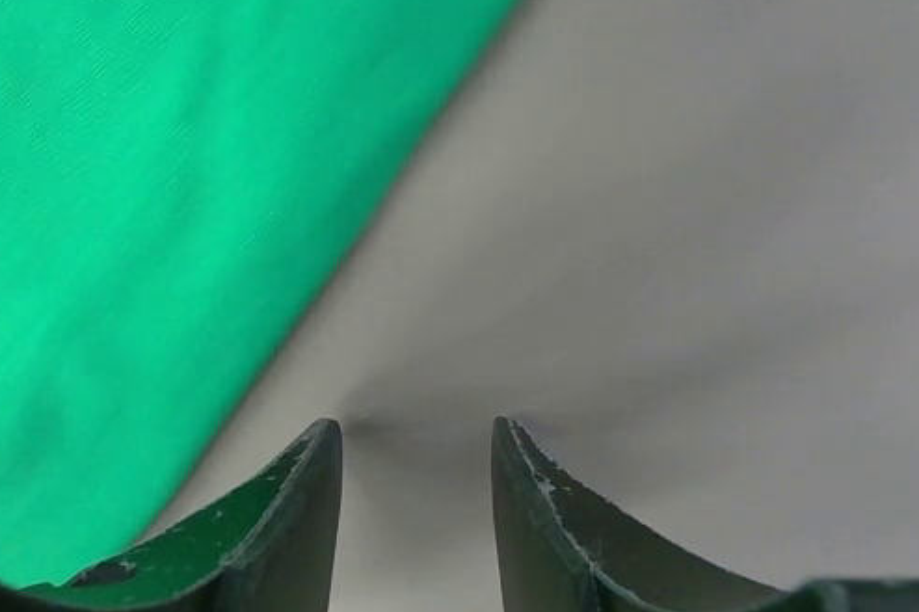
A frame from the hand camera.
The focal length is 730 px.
**I need the approach-axis distance from the fingertips to the green t-shirt located at x=62, y=164. [inches]**
1.1

**For this frame, decide whether the end effector is aligned with the green t-shirt located at x=62, y=164 to within 1.8 inches.**
no

